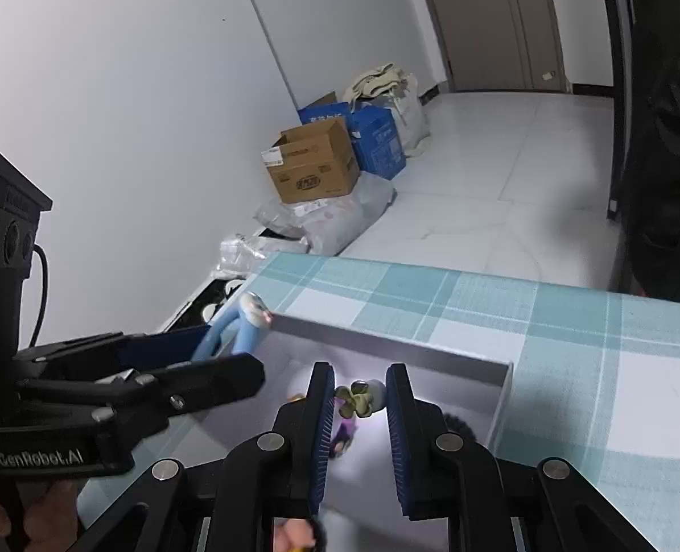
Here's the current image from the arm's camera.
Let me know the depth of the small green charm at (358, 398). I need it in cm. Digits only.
11.6
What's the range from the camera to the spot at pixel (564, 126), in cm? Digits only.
134.1
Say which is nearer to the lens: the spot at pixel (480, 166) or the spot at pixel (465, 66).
spot at pixel (480, 166)
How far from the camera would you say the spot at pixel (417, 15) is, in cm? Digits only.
184.3
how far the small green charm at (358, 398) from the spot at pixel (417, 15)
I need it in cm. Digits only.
254.7
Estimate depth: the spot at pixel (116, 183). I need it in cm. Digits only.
82.2
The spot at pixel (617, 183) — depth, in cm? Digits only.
72.3
